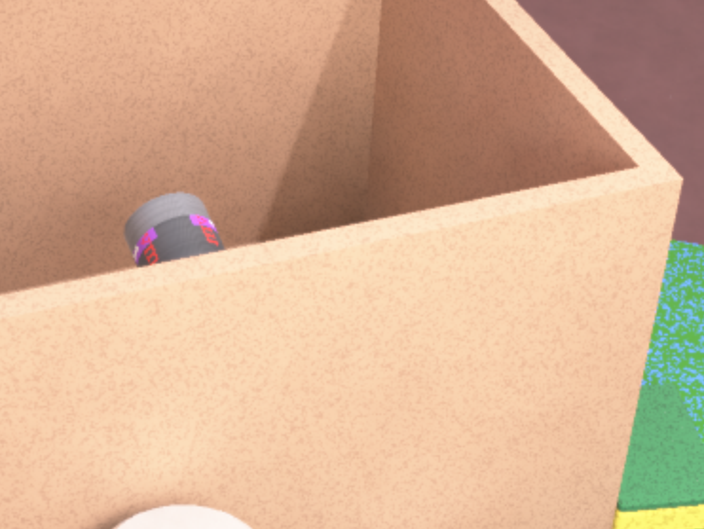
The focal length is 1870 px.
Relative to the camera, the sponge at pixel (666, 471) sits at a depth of 95 centimeters.
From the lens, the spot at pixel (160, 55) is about 102 centimeters away.
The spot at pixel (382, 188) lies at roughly 111 centimeters from the camera.
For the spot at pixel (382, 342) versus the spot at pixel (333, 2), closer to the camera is the spot at pixel (382, 342).
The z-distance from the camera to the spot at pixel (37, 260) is 107 centimeters.
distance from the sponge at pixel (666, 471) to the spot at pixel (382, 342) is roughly 22 centimeters
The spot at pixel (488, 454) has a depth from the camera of 87 centimeters.
